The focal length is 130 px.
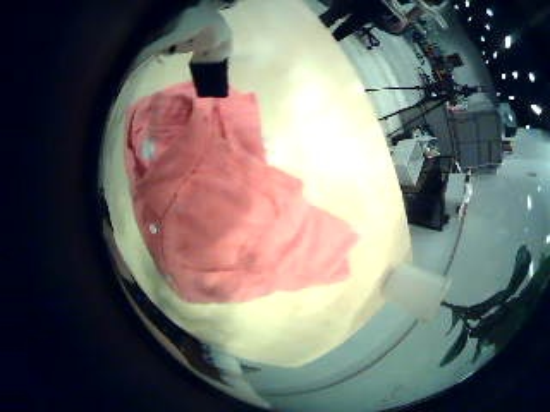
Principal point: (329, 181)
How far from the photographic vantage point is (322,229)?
0.199m

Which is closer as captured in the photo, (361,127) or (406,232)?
(361,127)

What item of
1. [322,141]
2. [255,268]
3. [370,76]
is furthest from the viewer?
[370,76]

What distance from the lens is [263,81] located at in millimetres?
161

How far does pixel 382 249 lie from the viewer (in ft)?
1.091

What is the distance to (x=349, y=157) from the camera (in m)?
0.256

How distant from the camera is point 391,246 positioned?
357mm

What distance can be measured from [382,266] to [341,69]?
560 millimetres

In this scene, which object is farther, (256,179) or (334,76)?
(334,76)

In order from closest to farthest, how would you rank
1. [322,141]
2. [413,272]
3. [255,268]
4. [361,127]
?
[255,268], [322,141], [361,127], [413,272]

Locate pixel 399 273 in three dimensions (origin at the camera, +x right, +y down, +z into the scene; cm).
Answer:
(24.7, 32.9, 36.0)

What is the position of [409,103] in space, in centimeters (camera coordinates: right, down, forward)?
(135.1, -131.5, 174.9)

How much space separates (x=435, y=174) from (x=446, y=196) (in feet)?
1.263

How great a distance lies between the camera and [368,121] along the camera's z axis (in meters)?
0.284

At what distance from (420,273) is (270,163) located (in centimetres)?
54.7

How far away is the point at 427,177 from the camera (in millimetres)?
1113

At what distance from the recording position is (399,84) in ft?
5.693

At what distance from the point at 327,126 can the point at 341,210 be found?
16.2 centimetres

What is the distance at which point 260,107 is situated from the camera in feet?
0.538

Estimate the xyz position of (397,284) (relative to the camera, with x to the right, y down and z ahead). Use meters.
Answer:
(0.232, 0.352, 0.332)

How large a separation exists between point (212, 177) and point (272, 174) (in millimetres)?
78

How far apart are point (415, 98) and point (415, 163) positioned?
4.248 feet

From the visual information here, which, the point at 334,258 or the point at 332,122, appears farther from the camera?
the point at 332,122
